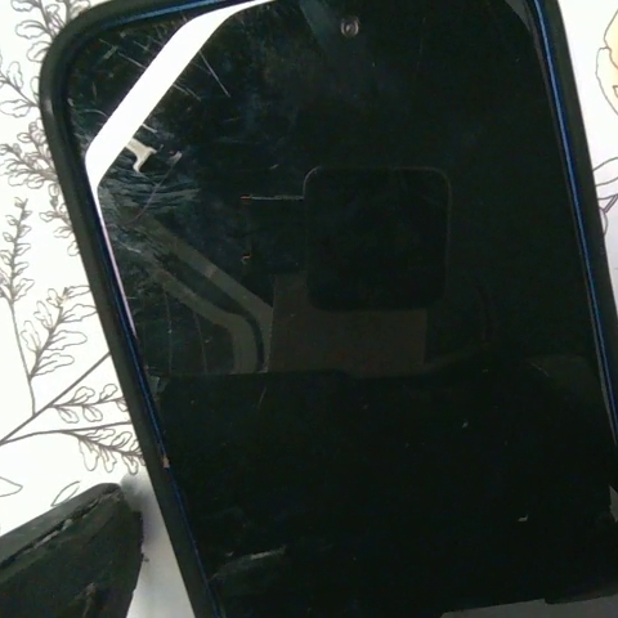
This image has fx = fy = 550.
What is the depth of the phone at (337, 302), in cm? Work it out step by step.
Actual size ~ 8.6 cm
Opposite edges: (108, 343), (604, 256)
Size in pixels = sqrt((604 - 108)**2 + (343 - 256)**2) = 504 px
Distance from the camera = focal length * actual size / size in pixels = 550 * 8.6 / 504 = 9.4 cm
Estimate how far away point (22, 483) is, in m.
0.096
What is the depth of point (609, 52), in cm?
9.2
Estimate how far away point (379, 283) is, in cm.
9.1
